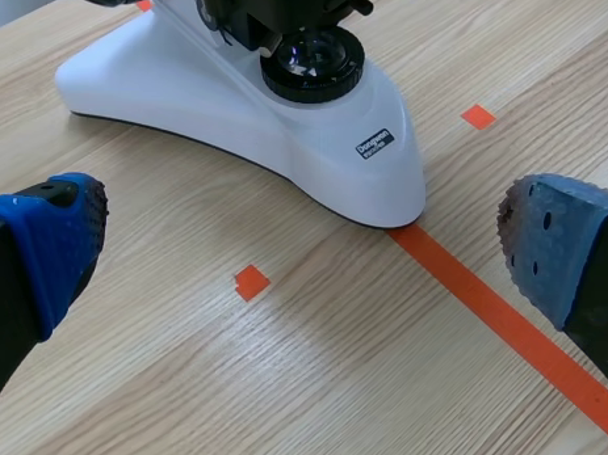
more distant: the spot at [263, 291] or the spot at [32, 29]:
the spot at [32, 29]
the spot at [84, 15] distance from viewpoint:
49 cm
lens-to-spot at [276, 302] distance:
32 cm
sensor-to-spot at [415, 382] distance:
29 cm
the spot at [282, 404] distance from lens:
29 cm
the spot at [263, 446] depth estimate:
28 cm
